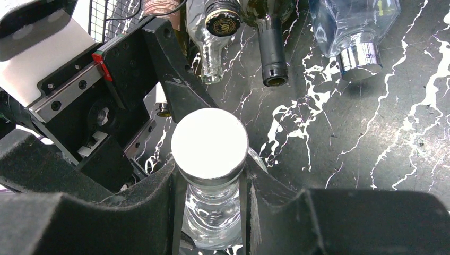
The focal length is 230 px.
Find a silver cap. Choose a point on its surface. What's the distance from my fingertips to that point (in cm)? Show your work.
Where the fingertips would meet: pixel (213, 157), depth ≈ 14.9 cm
Silver cap: pixel (360, 64), depth ≈ 20.0 cm
Ahead = object depth − fingertip depth = 20.0 − 14.9 = 5.1 cm
Right of the fingertips ≈ 12.6 cm
Down from the fingertips ≈ -7.5 cm
Distance = √(ahead² + right² + down²) = √(5.1² + 12.6² + (-7.5)²) = 15.5 cm
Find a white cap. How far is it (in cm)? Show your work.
Position in the image: (210, 138)
Edge pixels: (171, 147), (248, 147)
Apparent size = 248 − 171 = 77 px
Actual size ≈ 3.3 cm
Depth = focal length × actual size ÷ apparent size = 230 × 3.3 ÷ 77 = 9.9 cm
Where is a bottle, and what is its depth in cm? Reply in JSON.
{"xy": [352, 22], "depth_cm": 19.6}
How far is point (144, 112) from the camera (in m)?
0.214
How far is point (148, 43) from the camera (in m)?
0.176
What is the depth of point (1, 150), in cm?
10.0
